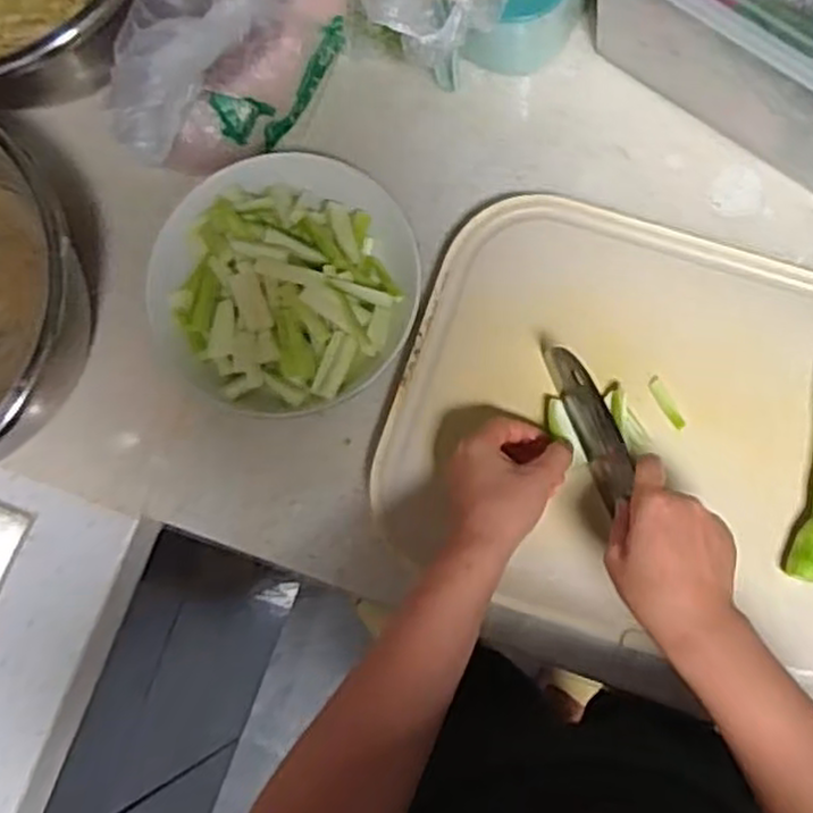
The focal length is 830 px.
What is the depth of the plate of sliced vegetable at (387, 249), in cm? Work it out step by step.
Edge pixels: (146, 281), (422, 281)
Real size ≈ 20.8 cm
Apparent size = 422 - 146 = 276 px
Depth = focal length · real size / apparent size = 830 · 20.8 / 276 = 62.6 cm
